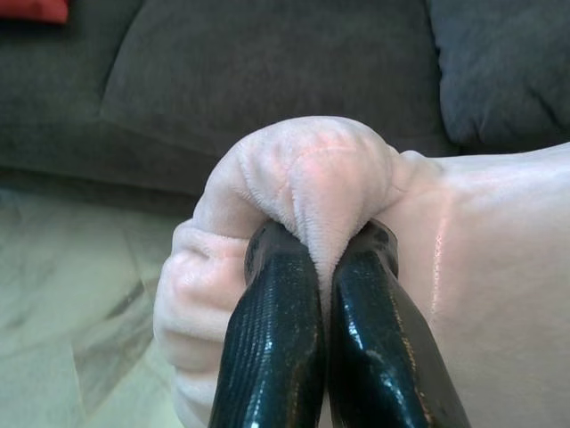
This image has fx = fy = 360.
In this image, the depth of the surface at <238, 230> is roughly 10.2 centimetres.
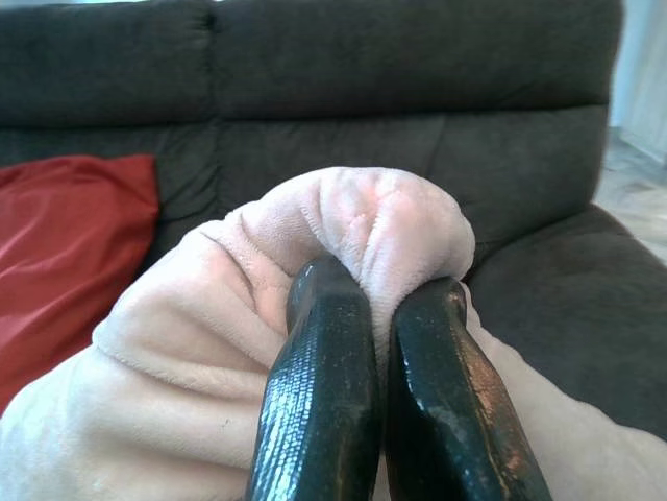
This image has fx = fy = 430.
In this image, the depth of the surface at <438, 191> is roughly 10.1 centimetres.
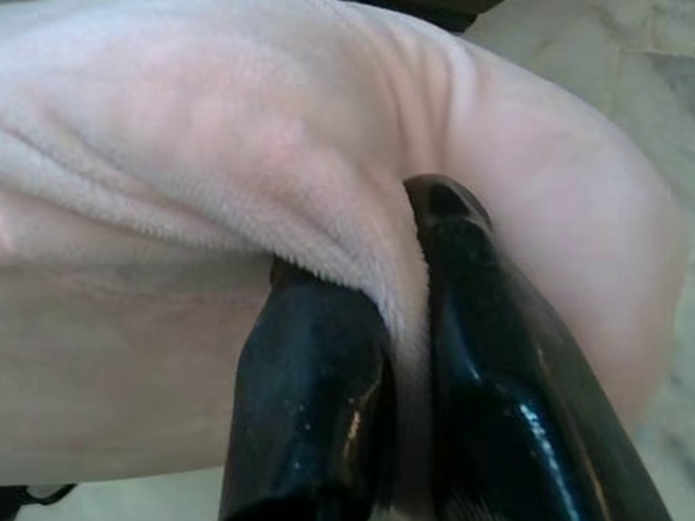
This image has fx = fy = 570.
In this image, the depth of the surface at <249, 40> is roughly 7.1 centimetres.
